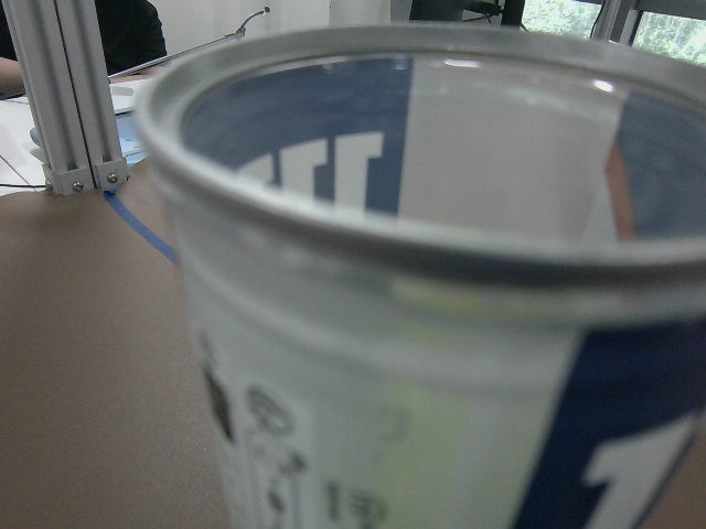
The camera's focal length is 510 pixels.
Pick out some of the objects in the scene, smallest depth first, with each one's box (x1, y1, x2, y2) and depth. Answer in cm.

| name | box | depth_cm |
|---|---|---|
| aluminum extrusion post | [2, 0, 128, 195] | 41.4 |
| blue tape strip | [104, 191, 178, 263] | 48.0 |

